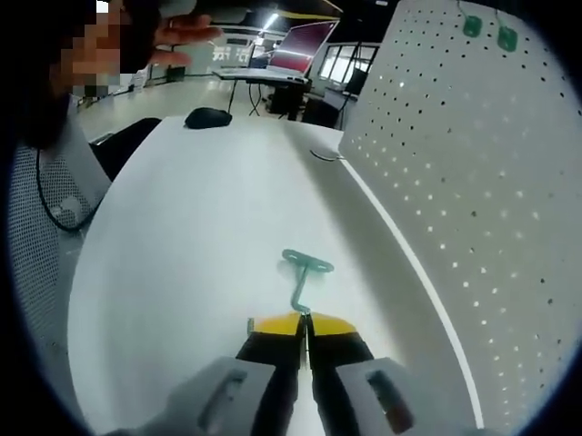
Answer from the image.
1. does the point at [428, 152] sit closer to the lens than the white table at [182, 236] does
Return a boolean.
False
2. Which one is more distant from the lens: the black computer mouse at [208, 117] or the point at [225, 257]?
black computer mouse at [208, 117]
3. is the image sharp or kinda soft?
Soft and a bit blurry
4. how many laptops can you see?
One
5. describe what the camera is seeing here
A gripper with yellow tips is over a white table near a green hook-like piece, with a perforated white board on the right and a laptop and a black mouse farther back.
